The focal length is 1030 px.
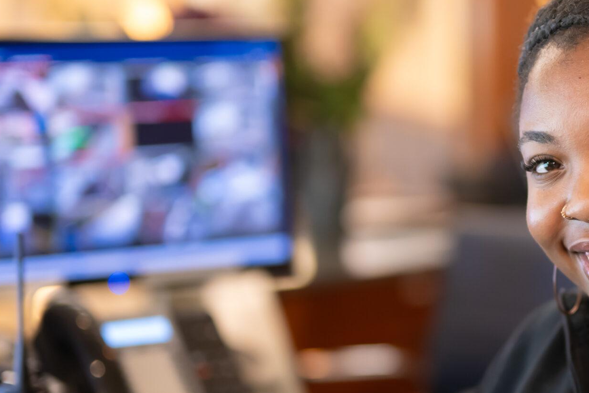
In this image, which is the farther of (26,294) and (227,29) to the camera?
(227,29)

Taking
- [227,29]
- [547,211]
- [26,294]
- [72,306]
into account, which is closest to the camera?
[547,211]

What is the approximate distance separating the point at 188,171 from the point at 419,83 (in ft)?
11.7

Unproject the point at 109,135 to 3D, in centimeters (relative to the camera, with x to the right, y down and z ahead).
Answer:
(-29, -10, 170)

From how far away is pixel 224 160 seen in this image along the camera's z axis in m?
1.79

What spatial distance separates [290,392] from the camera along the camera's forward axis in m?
1.76

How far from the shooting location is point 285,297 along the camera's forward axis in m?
2.82

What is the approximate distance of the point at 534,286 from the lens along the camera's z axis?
7.25 ft

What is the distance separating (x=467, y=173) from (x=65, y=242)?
1.89 m

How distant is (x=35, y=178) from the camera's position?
1.65 m

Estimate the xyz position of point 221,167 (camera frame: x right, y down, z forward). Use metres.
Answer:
(-0.12, -0.05, 1.79)

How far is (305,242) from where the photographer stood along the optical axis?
3.13 metres

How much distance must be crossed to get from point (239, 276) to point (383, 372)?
1474 mm

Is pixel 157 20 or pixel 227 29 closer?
pixel 227 29

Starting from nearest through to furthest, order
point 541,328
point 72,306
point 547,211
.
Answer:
point 547,211 → point 541,328 → point 72,306

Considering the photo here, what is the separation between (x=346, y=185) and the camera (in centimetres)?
305

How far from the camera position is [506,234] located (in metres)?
2.29

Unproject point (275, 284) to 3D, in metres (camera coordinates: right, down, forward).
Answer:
(-0.05, 0.22, 2.59)

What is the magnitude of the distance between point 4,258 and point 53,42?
0.34 metres

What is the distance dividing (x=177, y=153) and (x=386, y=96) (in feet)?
12.1

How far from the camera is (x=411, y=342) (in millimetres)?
3171

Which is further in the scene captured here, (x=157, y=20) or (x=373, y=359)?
(x=157, y=20)

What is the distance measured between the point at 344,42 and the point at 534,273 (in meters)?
1.16
